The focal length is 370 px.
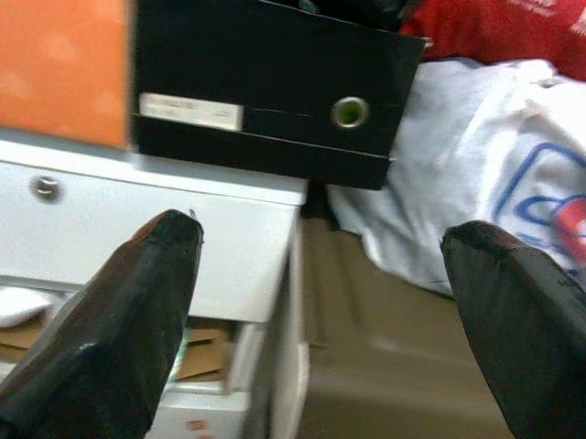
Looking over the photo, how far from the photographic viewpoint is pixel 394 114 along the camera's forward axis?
30.8 cm

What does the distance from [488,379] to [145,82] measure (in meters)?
0.285

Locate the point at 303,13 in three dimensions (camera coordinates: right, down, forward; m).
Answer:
(0.008, -0.145, 0.266)

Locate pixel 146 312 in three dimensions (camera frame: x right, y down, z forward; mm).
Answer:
(-25, 17, 65)

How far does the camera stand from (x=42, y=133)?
29.7 centimetres

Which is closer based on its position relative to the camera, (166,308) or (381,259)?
(166,308)

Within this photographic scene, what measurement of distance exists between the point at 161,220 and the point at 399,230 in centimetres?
30.2

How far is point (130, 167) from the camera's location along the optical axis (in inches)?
12.65

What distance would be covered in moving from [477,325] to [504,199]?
0.276m

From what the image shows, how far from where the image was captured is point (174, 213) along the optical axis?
0.090 meters

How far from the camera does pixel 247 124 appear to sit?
30.7cm

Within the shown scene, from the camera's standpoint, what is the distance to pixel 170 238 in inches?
3.11

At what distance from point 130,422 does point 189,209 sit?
0.295m

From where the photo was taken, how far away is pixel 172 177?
330mm

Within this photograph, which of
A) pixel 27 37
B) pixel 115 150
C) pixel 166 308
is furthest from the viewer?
pixel 115 150

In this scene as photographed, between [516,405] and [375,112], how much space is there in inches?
10.47

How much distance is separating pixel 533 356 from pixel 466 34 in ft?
1.366

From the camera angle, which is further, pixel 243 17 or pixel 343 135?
pixel 343 135

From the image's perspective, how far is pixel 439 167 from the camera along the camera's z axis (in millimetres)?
328

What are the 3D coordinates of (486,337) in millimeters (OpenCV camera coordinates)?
(43, 27, 82)

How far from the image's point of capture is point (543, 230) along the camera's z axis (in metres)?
0.316

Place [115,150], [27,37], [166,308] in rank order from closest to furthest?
1. [166,308]
2. [27,37]
3. [115,150]
